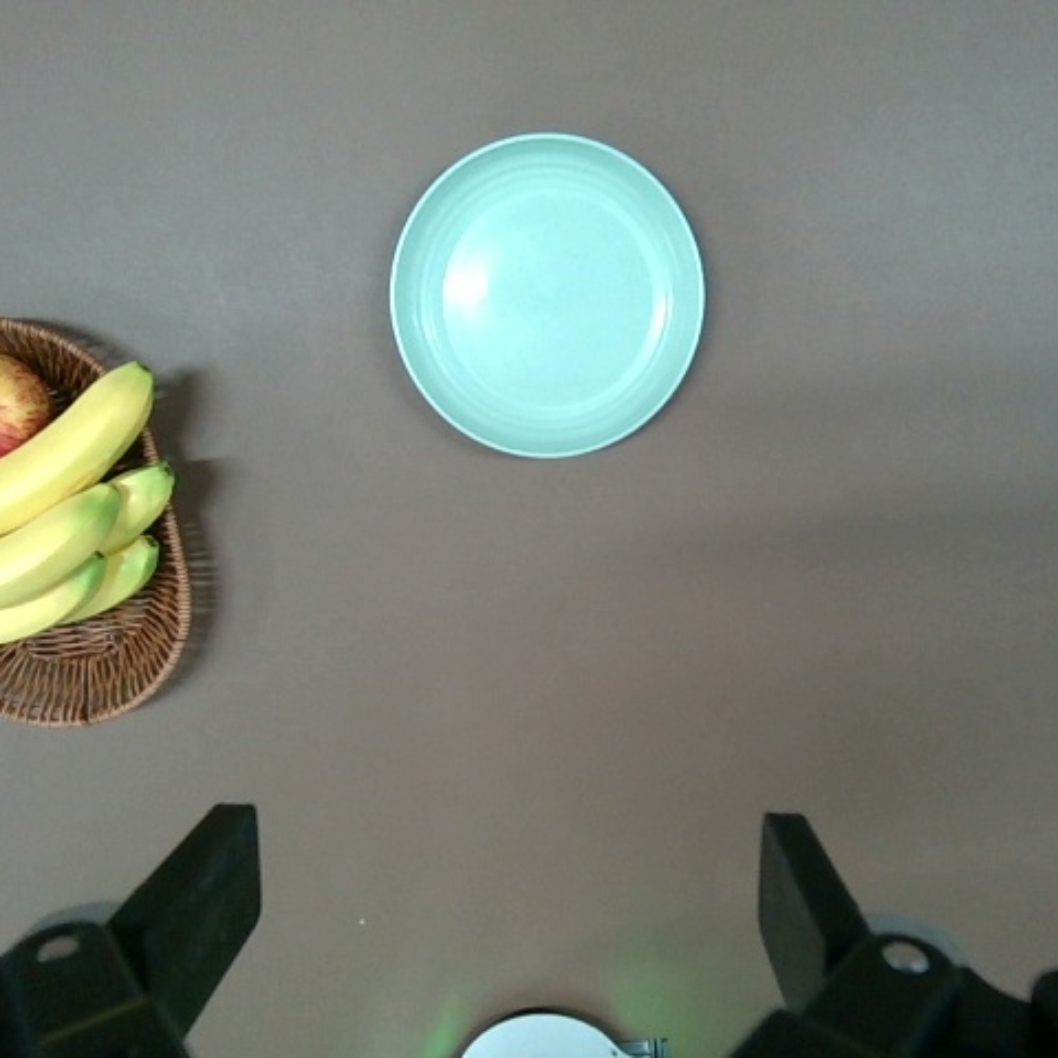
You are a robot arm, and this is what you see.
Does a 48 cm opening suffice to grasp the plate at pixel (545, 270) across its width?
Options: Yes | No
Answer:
Yes
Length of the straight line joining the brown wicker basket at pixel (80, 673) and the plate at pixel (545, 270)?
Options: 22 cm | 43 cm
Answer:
43 cm
